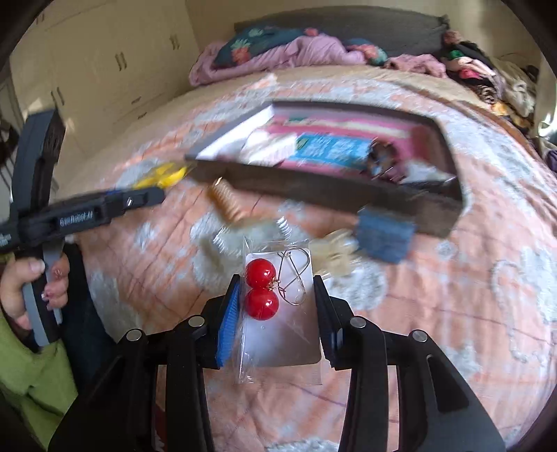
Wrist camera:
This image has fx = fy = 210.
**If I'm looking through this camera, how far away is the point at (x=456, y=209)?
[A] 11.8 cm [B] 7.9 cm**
[A]

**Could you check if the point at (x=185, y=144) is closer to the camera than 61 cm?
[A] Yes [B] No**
[A]

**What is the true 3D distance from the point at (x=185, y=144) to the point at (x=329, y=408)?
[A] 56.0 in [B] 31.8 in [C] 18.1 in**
[C]

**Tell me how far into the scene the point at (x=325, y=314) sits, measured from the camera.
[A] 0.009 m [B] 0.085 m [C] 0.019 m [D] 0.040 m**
[B]

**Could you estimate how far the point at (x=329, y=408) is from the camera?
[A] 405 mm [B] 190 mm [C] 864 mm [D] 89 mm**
[D]

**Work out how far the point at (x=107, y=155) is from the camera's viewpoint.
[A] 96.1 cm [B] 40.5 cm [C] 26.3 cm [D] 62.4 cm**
[D]

